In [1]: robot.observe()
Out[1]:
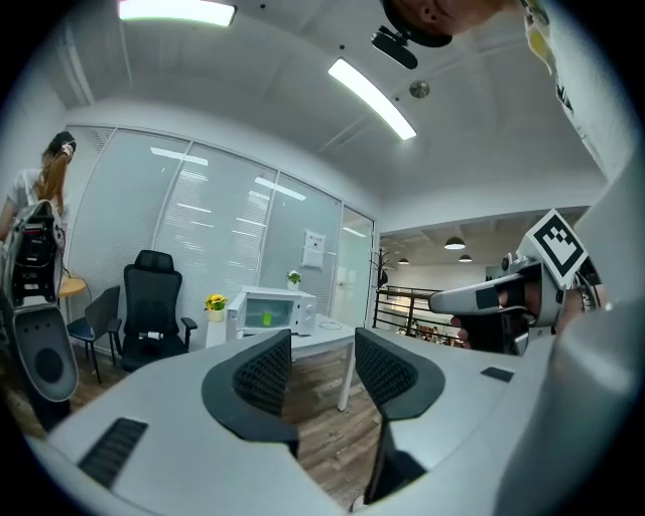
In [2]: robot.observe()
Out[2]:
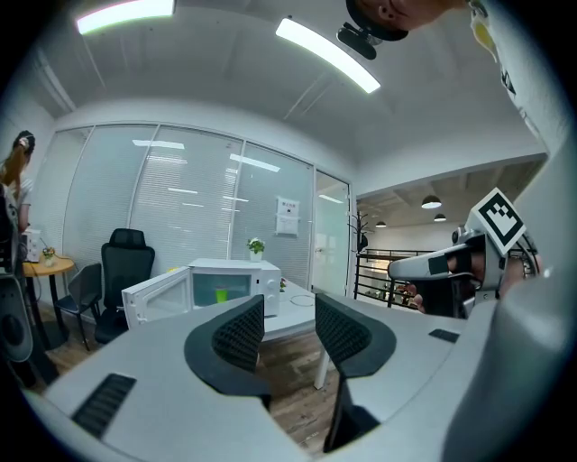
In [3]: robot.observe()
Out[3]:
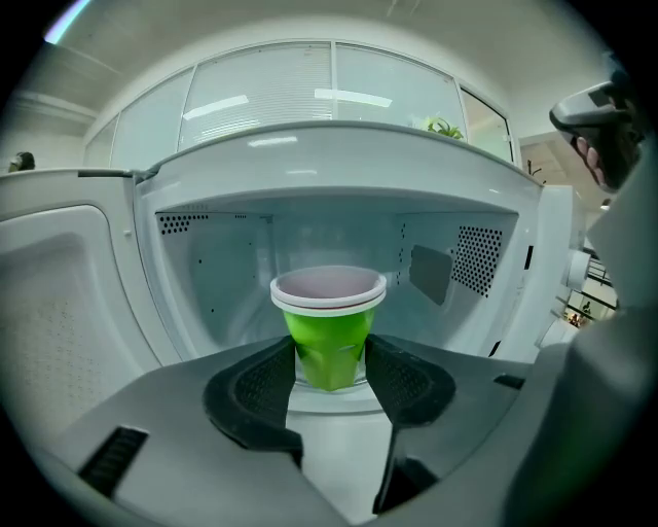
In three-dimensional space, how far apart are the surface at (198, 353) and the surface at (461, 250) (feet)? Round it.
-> 1 ft
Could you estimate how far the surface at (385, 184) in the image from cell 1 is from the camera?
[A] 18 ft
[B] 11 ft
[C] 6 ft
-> [B]
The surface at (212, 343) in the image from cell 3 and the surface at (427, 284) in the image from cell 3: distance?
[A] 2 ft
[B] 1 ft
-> [B]
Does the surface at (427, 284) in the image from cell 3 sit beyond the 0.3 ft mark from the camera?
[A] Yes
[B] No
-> [A]
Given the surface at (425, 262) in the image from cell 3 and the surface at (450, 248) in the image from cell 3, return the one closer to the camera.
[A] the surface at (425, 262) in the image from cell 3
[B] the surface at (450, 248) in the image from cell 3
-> [B]
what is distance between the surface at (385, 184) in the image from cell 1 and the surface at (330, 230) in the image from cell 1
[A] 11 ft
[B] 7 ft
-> [B]
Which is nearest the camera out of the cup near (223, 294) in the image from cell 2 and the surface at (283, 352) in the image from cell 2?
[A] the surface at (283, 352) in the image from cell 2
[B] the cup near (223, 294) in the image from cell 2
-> [B]
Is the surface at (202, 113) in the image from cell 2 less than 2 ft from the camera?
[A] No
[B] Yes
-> [A]
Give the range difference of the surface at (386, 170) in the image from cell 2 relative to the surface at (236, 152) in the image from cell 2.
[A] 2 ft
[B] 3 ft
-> [A]
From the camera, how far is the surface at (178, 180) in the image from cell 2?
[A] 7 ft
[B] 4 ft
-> [B]
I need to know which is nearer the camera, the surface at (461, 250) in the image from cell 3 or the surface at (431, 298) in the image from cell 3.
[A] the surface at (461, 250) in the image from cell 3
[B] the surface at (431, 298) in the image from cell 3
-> [A]
